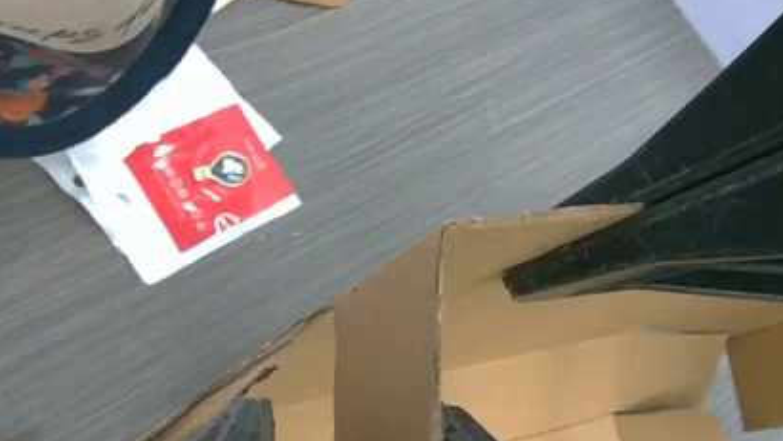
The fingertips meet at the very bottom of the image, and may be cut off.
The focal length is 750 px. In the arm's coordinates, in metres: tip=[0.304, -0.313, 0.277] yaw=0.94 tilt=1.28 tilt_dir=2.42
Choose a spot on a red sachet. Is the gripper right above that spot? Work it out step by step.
Red sachet: pixel (209, 182)
Where the gripper would land: (349, 420)
Gap right in the picture ≈ -0.013 m
Gap up in the picture ≈ 0.201 m
Picture right, in the arm's axes = (cos(yaw), sin(yaw)) = (cos(0.94), sin(0.94)) = (0.590, 0.808)
Picture up, in the arm's axes = (-sin(yaw), cos(yaw)) = (-0.808, 0.590)
Move = gap right * picture right + gap up * picture up = -0.013 * (0.590, 0.808) + 0.201 * (-0.808, 0.590) = (-0.170, 0.108) m
Target = tip + move = (0.304, -0.313) + (-0.170, 0.108) = (0.134, -0.205) m
Length of the move = sqrt((-0.170)^2 + 0.108^2) = 0.201 m
Lined up (within 0.02 m)? 0.201 >= 0.02, so no
